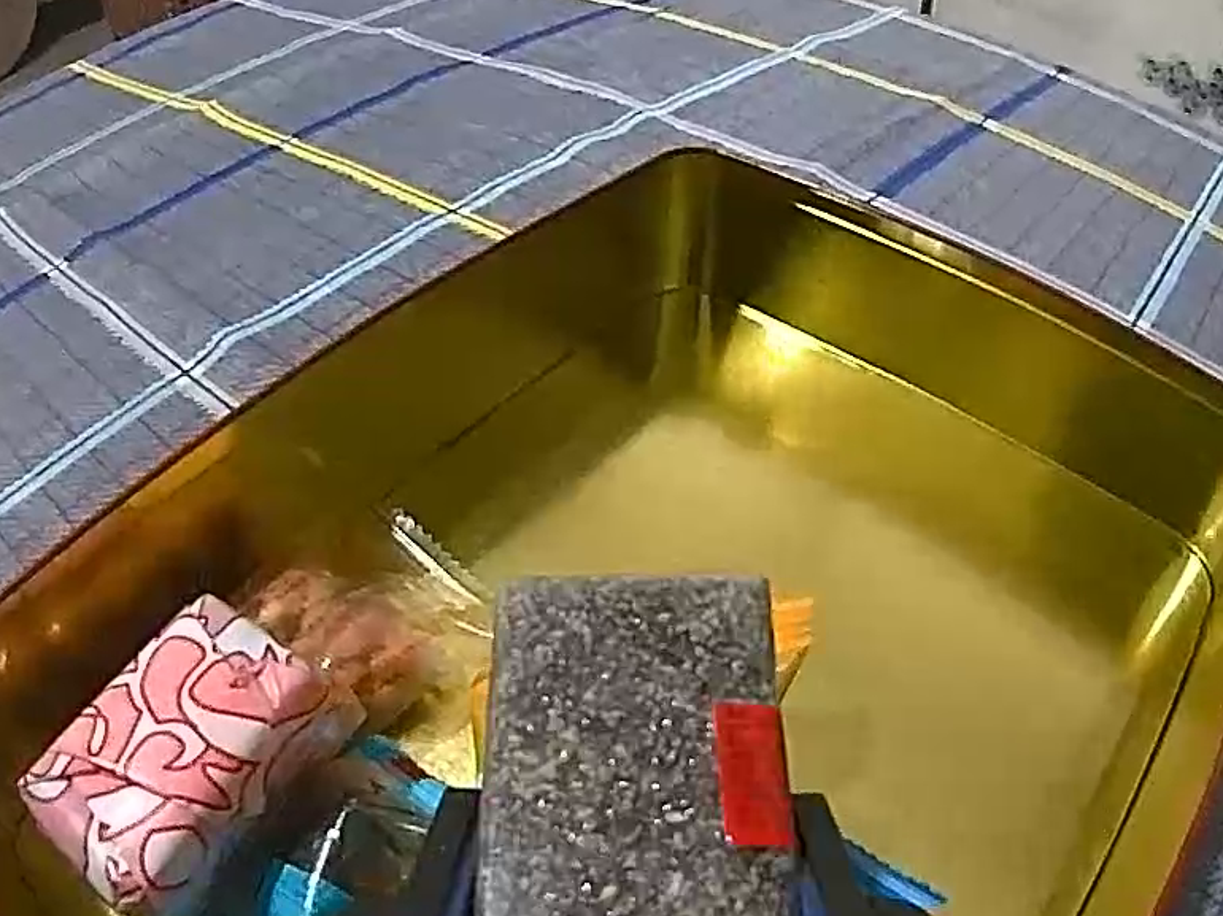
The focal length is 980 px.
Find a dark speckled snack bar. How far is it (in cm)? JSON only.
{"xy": [631, 812], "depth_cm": 10.4}
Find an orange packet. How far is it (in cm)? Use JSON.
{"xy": [364, 618], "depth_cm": 18.2}
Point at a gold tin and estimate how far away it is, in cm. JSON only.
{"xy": [966, 318], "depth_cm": 22.8}
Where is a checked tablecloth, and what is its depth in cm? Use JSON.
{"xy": [140, 223], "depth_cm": 31.6}
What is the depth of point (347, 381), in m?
0.192
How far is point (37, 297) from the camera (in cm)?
28.8
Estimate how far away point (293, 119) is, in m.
0.369
